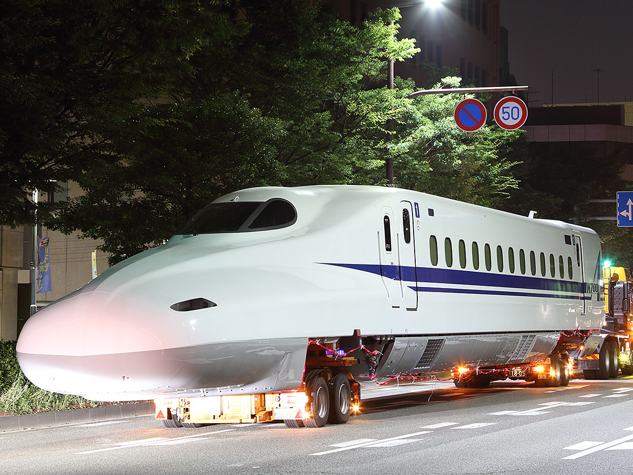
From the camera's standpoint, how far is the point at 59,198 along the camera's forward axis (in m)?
45.9

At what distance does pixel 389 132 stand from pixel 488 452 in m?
16.7

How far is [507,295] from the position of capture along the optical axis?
758 inches

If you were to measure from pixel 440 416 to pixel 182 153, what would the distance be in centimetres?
856

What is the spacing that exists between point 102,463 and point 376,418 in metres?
5.79

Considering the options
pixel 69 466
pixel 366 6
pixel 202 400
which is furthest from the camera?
pixel 366 6

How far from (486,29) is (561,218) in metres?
26.6

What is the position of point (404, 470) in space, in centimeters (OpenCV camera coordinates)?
(86, 228, 1005)

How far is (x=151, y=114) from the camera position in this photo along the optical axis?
70.6 feet

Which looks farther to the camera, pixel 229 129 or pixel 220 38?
pixel 229 129

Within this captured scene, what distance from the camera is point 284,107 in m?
27.7

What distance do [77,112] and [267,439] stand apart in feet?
27.5

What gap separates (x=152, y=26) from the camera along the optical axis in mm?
16267

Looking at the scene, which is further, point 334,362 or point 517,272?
point 517,272

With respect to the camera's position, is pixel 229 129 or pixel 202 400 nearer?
pixel 202 400

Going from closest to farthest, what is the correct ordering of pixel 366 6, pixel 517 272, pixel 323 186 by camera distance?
pixel 323 186 → pixel 517 272 → pixel 366 6

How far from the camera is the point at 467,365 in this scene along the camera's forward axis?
1842 centimetres

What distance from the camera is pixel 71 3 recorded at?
1583 centimetres

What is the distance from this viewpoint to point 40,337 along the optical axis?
37.6ft

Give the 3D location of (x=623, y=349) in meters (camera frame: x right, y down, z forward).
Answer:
(8.44, 3.08, 28.10)

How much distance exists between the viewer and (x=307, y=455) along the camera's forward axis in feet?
36.7

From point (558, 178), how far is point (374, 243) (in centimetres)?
5118

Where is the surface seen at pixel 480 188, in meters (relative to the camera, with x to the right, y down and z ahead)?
(6.03, -1.81, 37.59)
